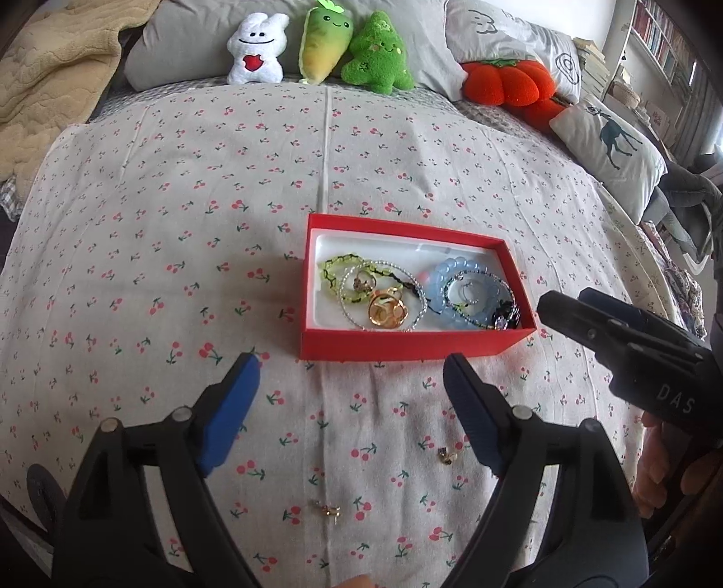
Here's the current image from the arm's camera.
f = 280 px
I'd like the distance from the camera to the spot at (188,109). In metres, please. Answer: about 0.300 m
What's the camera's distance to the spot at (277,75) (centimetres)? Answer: about 42.6 cm
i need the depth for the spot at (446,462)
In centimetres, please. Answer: about 16.6 cm
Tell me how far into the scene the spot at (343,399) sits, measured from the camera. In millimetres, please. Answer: about 185 mm
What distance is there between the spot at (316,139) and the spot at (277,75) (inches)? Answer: about 10.4 in
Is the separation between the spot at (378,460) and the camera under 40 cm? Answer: yes
